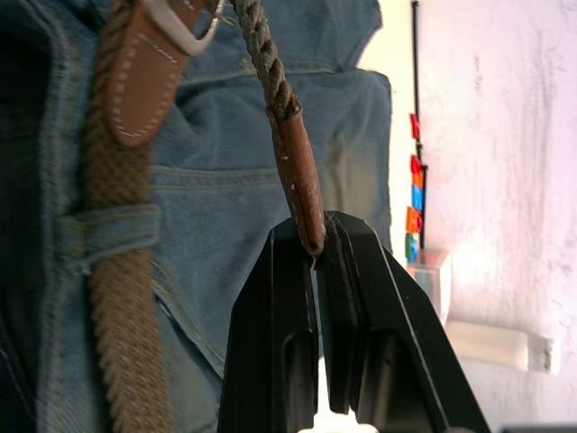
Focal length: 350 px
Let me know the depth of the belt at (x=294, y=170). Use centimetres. 7.0
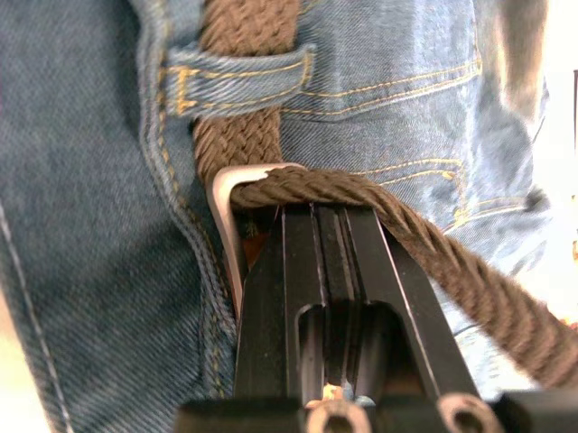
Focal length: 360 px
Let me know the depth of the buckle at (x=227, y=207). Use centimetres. 8.8
